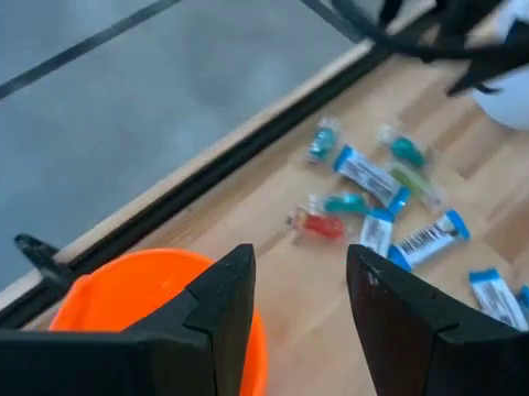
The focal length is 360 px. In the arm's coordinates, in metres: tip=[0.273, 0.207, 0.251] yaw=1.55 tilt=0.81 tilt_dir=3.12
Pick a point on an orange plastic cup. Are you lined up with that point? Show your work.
Orange plastic cup: pixel (114, 296)
Spot straight below the gripper: (283, 340)
Offset right in the picture ≈ -0.129 m
Offset up in the picture ≈ 0.021 m
Picture right, in the arm's axes = (cos(yaw), sin(yaw)) = (cos(1.55), sin(1.55)) = (0.021, 1.000)
Picture up, in the arm's axes = (-sin(yaw), cos(yaw)) = (-1.000, 0.021)
Move = offset right · picture right + offset up · picture up = -0.129 · (0.021, 1.000) + 0.021 · (-1.000, 0.021) = (-0.024, -0.129) m
Target = tip + move = (0.273, 0.207) + (-0.024, -0.129) = (0.249, 0.078) m
Distance to move = √((-0.024)² + (-0.129)²) = 0.131 m
Lined up (within 0.02 m)? 0.131 ≥ 0.02, so no
